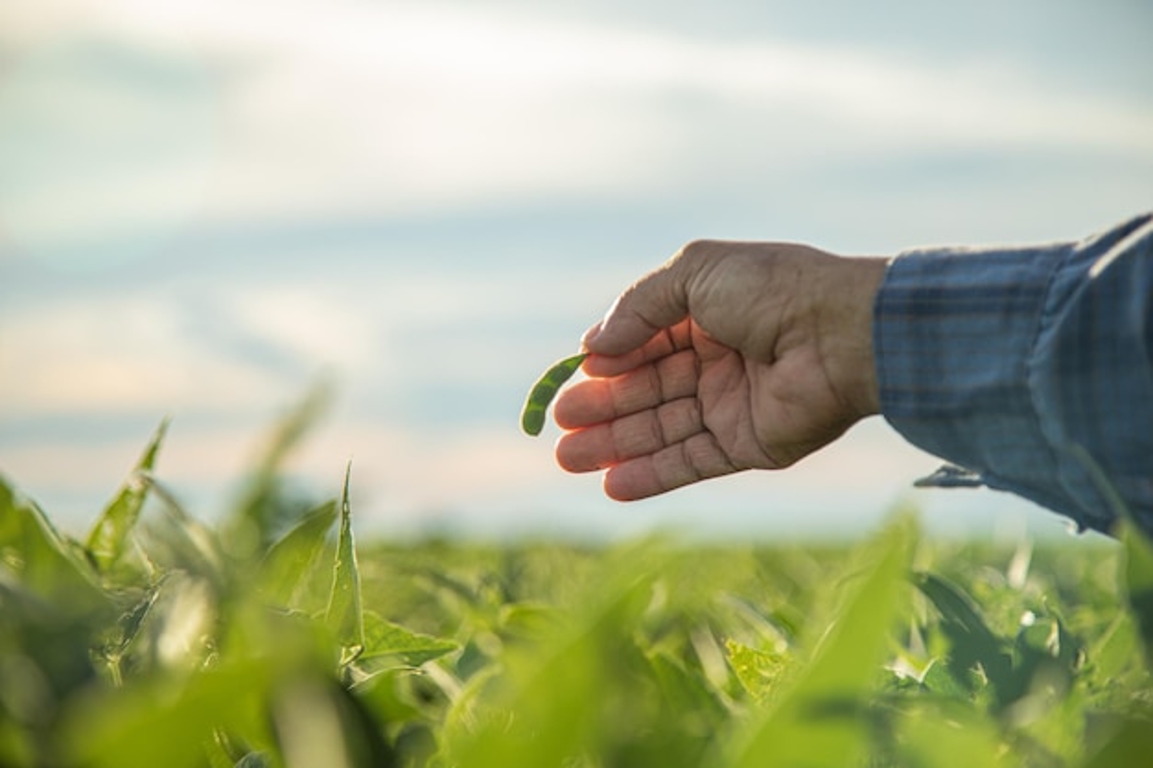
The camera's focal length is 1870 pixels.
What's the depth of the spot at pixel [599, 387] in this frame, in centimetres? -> It's 110.1 cm away.
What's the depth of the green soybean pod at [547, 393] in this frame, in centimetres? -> It's 91.6 cm away.
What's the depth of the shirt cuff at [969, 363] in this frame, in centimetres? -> It's 81.7 cm away.
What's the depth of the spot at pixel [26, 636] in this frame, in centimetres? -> It's 54.7 cm away.
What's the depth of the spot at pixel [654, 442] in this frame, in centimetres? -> It's 107.8 cm away.
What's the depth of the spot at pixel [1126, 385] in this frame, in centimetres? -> It's 75.3 cm away.
